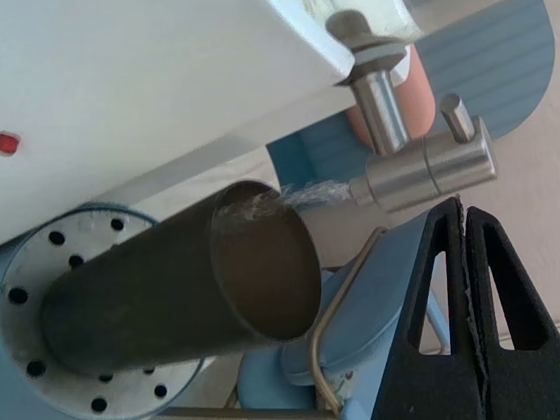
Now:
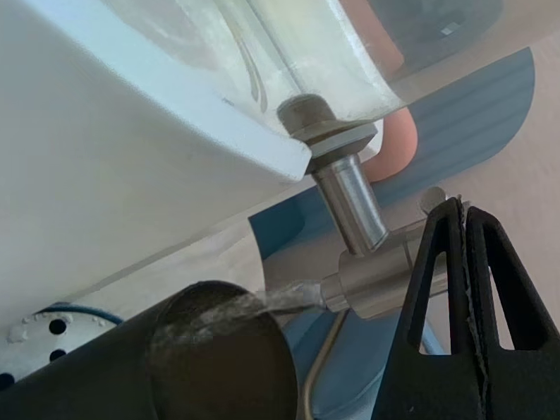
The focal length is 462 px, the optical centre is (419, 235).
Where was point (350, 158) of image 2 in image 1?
[382, 72]
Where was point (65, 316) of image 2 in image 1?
[123, 217]
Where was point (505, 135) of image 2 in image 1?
[522, 113]
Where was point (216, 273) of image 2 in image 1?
hidden
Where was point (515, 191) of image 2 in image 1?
[528, 169]
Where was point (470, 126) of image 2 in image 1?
[488, 103]
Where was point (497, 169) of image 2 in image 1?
[512, 146]
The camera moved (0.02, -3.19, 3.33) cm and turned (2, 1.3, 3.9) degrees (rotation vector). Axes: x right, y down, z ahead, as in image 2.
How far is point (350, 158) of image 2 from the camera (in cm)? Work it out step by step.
Same point in image 1: (382, 72)
Lens distortion: small
Without the rotation = (382, 72) rotated by (-2, -1.3, -3.9) degrees = (362, 93)
Shift in y = 93 − 158 = -65 px
Pixels from centre = 93 − 235 = -142 px
Depth = (focal length × move down − pixels from centre × move ahead) ÷ shift = (462 × (-3.19) − (-142) × 3.33) ÷ (-65) = (-1473.78 − (-472.86)) ÷ (-65) = -1000.92 ÷ (-65) = 15.4 cm
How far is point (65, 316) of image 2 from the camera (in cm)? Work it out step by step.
Same point in image 1: (123, 217)
Lens distortion: small
Without the rotation = (123, 217) rotated by (-2, -1.3, -3.9) degrees = (108, 254)
Shift in y = 254 − 316 = -62 px
Pixels from centre = 254 − 235 = 19 px
Depth = (focal length × move down − pixels from centre × move ahead) ÷ shift = (462 × (-3.19) − 19 × 3.33) ÷ (-62) = (-1473.78 − 63.27) ÷ (-62) = -1537.05 ÷ (-62) = 24.8 cm
